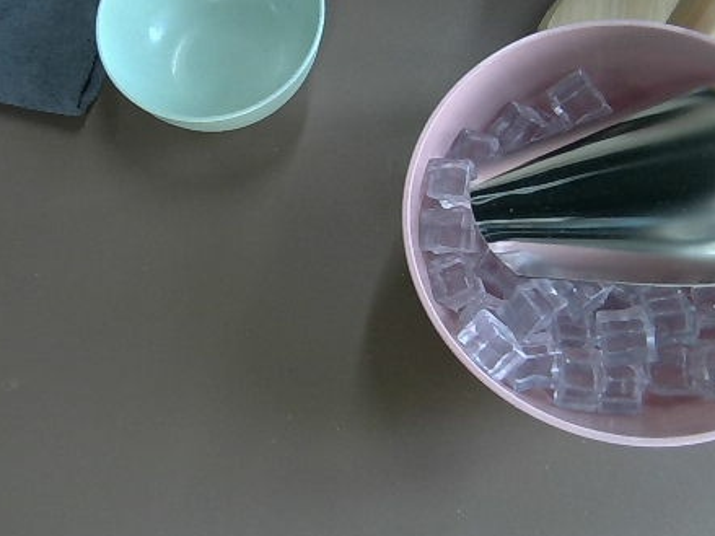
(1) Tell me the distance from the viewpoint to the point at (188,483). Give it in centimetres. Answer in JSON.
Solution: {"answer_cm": 41.6}
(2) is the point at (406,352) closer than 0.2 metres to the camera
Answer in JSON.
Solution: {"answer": false}
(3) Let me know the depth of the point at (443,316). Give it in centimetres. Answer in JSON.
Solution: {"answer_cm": 36.8}
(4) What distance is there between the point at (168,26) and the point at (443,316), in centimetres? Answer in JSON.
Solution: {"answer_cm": 25.7}
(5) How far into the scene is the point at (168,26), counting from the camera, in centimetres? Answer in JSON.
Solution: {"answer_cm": 46.4}
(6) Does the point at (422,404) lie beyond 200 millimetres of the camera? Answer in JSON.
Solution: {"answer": true}
